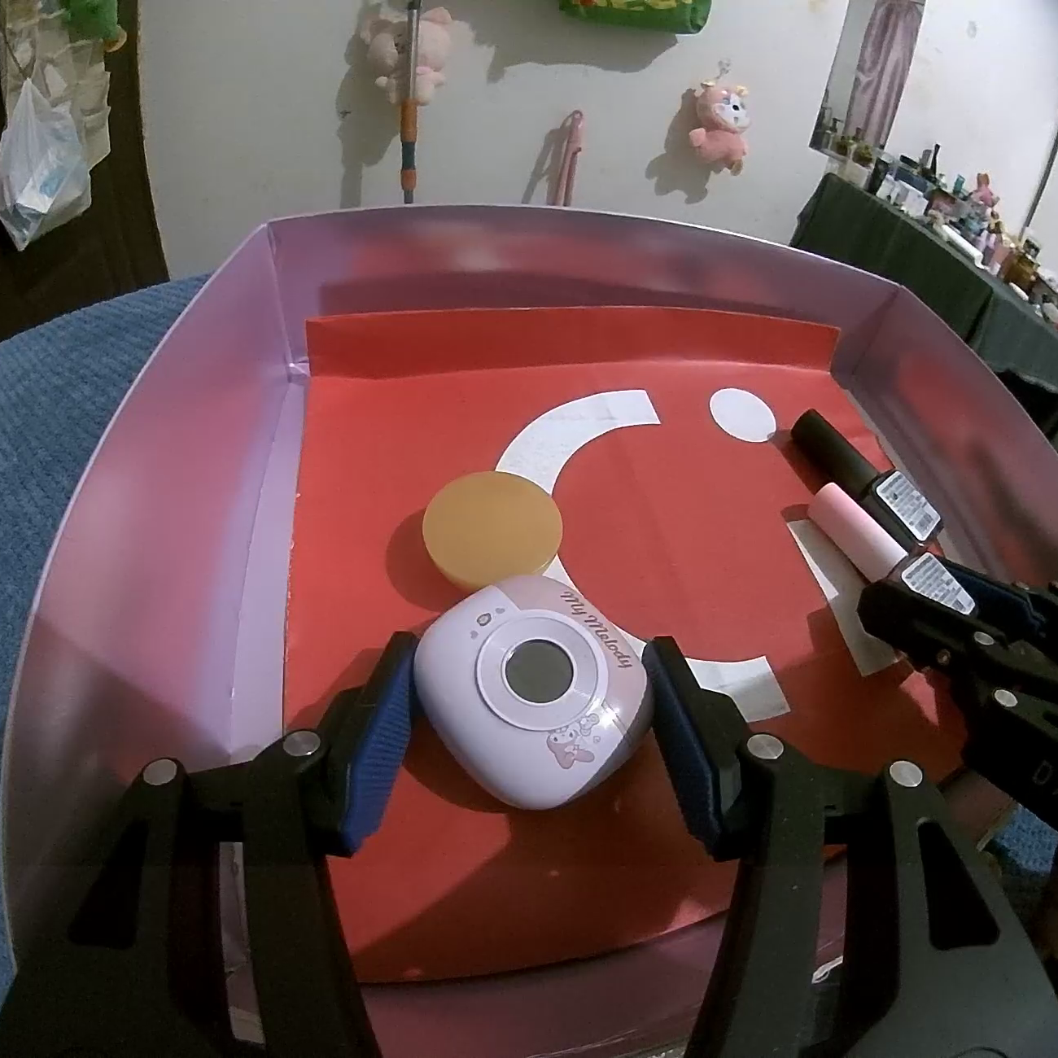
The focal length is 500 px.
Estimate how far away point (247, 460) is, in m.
0.142
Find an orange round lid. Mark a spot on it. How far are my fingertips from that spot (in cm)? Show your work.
Where the fingertips would meet: at (528, 650), depth ≈ 13.1 cm
Orange round lid: at (491, 526), depth ≈ 13.5 cm
Ahead = object depth - fingertip depth = 13.5 - 13.1 = 0.4 cm
Right of the fingertips ≈ -1.0 cm
Down from the fingertips ≈ -3.3 cm
Distance = √(ahead² + right² + down²) = √(0.4² + (-1.0)² + (-3.3)²) = 3.5 cm
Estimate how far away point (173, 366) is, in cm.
9.7
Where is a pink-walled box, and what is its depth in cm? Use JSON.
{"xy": [157, 626], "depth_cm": 8.4}
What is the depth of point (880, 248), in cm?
92.6
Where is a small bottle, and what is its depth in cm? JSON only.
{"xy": [889, 494], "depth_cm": 15.6}
